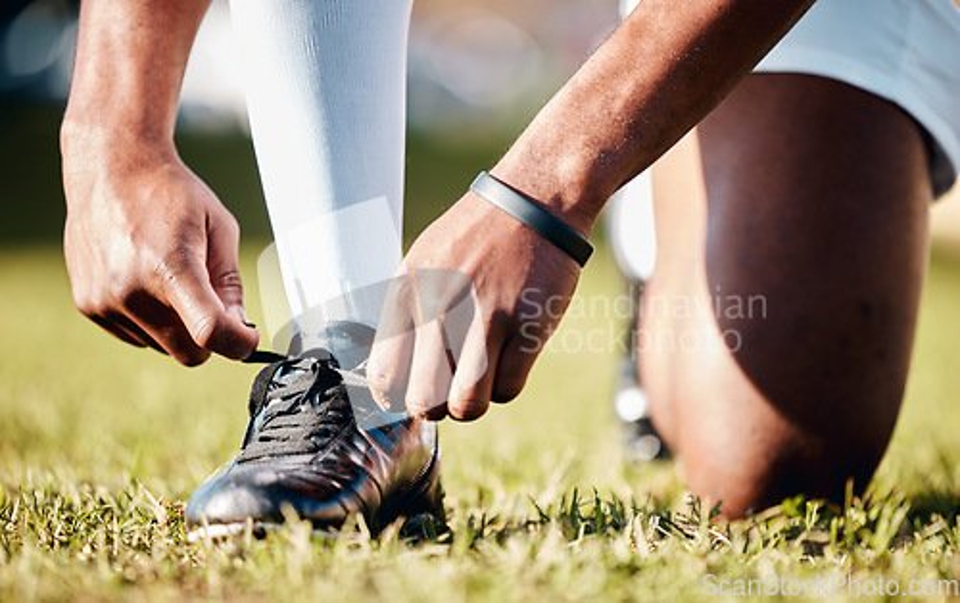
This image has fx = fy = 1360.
Input: So how far away from us is the black wristband seen at column 534, row 217 in this picture?
(A) 79.1 centimeters
(B) 49.6 centimeters
Output: (A)
Input: So how far away from us is the shoe seen at column 321, row 458 in this picture?
(A) 42.4 centimeters
(B) 90.2 centimeters
(C) 192.1 centimeters
Output: (B)
Input: So how far away from us is the shoe sole seen at column 388, row 513 in this picture?
(A) 60.3 centimeters
(B) 93.3 centimeters
Output: (B)
Input: So how far away from us is point column 400, row 344 in this picture?
(A) 56.8 centimeters
(B) 80.2 centimeters
Output: (B)
Input: So how far away from us is point column 500, row 273 in this picture?
(A) 78.6 centimeters
(B) 116.8 centimeters
Output: (A)
Input: So how far away from us is point column 102, row 100 in this picture?
(A) 51.2 centimeters
(B) 318.7 centimeters
(C) 94.1 centimeters
(D) 173.2 centimeters
Output: (C)
Input: Estimate how far from the lens point column 436, row 315 is.
(A) 78.8 centimeters
(B) 121.9 centimeters
Output: (A)
